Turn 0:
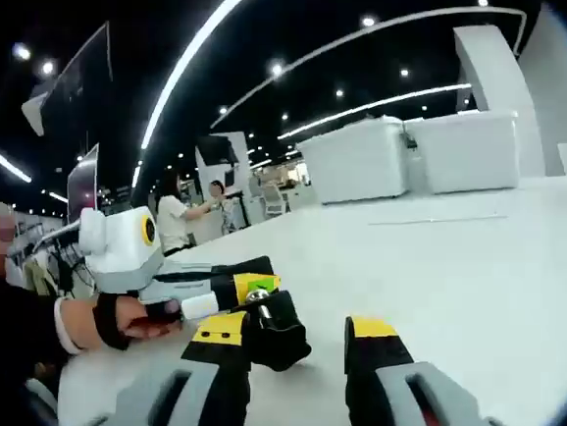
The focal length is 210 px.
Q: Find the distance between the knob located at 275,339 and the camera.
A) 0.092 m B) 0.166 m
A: A) 0.092 m
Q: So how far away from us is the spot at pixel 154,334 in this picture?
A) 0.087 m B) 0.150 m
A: B) 0.150 m
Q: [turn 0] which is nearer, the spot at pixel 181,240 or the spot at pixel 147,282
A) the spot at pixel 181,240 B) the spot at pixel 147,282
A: B) the spot at pixel 147,282
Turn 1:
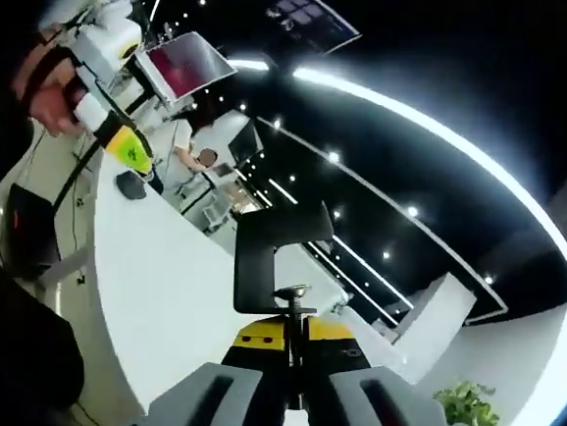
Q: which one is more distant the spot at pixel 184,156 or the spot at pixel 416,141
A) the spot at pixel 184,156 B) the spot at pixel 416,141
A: B) the spot at pixel 416,141
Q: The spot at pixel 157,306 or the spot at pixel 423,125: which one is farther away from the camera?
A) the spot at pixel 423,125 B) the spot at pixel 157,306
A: A) the spot at pixel 423,125
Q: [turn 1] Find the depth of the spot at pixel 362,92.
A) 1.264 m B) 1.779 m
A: B) 1.779 m
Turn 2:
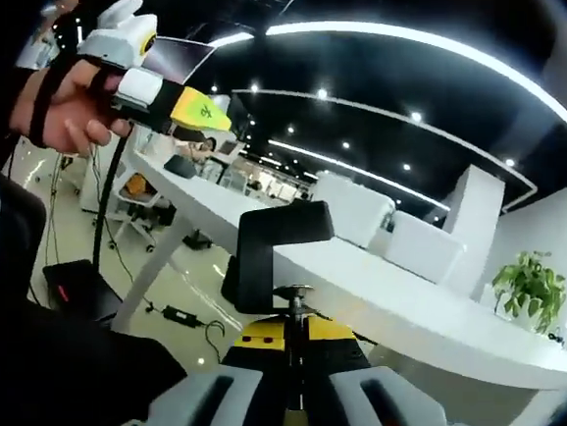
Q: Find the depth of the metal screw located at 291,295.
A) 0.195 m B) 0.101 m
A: B) 0.101 m
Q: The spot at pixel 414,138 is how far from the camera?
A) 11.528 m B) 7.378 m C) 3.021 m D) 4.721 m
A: C) 3.021 m
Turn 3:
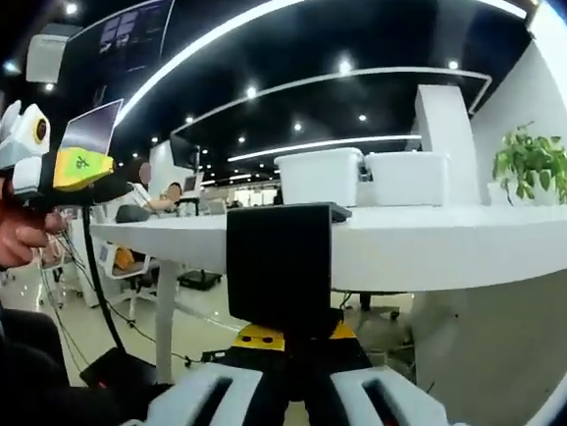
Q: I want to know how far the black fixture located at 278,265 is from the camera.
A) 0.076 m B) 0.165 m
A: A) 0.076 m
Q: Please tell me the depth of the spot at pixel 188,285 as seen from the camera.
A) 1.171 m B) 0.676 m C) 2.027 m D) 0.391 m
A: C) 2.027 m
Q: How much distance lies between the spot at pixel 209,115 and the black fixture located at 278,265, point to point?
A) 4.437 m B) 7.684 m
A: A) 4.437 m
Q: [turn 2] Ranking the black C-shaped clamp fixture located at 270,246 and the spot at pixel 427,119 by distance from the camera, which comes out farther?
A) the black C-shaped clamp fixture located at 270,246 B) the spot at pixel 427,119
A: B) the spot at pixel 427,119
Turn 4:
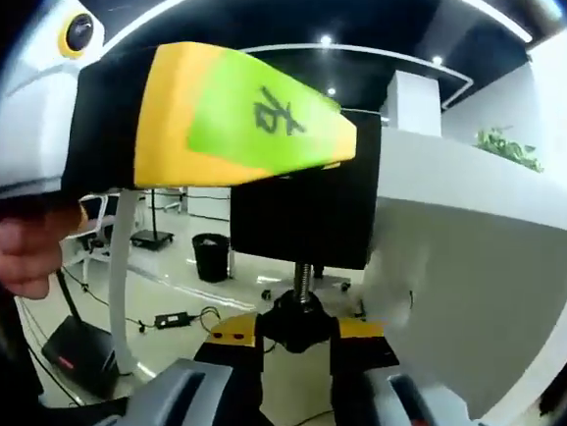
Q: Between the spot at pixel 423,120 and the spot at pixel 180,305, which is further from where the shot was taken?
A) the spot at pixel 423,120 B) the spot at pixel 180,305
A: A) the spot at pixel 423,120
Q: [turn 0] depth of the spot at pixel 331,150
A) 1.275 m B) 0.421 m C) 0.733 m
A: C) 0.733 m
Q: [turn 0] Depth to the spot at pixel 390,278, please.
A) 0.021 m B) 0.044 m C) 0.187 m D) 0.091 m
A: C) 0.187 m
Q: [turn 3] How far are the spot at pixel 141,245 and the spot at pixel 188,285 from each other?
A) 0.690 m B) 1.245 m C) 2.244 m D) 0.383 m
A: C) 2.244 m
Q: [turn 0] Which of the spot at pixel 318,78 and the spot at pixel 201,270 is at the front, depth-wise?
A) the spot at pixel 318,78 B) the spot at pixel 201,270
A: B) the spot at pixel 201,270
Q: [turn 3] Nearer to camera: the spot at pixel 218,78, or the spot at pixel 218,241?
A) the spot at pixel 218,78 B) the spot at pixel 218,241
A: B) the spot at pixel 218,241
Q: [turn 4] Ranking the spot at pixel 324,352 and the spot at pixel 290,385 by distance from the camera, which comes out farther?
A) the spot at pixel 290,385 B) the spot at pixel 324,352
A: B) the spot at pixel 324,352
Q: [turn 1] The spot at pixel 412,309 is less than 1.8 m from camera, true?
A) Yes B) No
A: B) No
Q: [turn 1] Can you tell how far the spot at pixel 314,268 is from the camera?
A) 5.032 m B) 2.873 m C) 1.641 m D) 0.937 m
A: D) 0.937 m
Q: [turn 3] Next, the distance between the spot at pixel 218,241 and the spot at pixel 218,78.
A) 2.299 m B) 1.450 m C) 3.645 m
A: C) 3.645 m
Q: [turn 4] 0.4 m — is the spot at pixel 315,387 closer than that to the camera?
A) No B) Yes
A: A) No
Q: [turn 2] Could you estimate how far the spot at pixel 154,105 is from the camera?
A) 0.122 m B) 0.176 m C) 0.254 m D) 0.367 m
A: A) 0.122 m
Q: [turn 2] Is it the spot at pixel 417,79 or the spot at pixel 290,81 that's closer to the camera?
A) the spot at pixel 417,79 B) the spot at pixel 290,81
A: A) the spot at pixel 417,79
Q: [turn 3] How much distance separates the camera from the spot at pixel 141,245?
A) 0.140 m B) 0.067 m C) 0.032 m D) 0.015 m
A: A) 0.140 m
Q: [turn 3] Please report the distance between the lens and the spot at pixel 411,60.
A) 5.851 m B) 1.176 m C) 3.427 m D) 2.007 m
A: D) 2.007 m
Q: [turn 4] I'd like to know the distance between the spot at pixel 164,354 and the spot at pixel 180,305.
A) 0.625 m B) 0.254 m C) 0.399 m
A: C) 0.399 m
